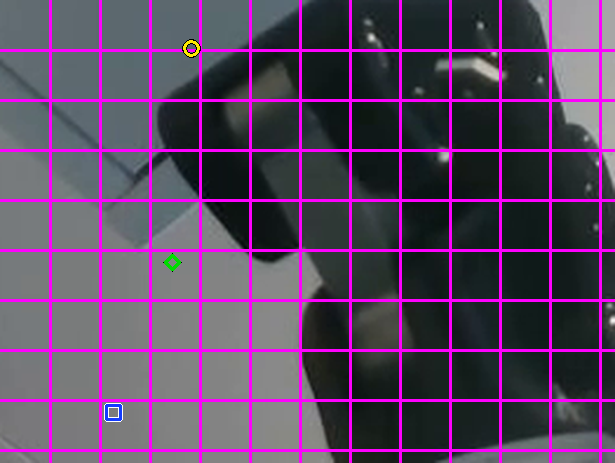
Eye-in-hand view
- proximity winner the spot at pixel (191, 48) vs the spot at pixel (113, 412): The spot at pixel (191, 48).
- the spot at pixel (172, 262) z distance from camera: 1.26 m.
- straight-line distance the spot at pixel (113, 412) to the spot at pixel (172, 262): 0.15 m.
